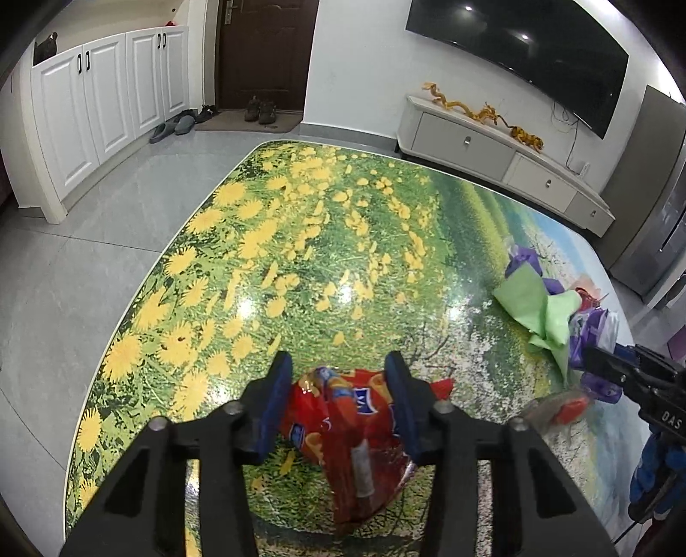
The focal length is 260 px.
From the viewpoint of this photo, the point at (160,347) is 129 millimetres away.
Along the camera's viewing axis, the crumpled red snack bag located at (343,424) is 89 millimetres out.
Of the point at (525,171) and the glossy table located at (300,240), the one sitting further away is the point at (525,171).
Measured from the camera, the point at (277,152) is 291 millimetres away.
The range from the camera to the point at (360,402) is 96 millimetres.
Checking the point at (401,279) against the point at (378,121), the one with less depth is the point at (401,279).
